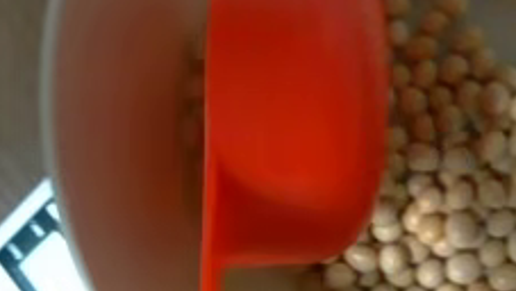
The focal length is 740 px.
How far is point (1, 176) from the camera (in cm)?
24.4
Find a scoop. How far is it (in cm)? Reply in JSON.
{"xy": [294, 14], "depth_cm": 11.6}
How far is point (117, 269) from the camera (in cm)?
13.3
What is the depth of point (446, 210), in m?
0.168
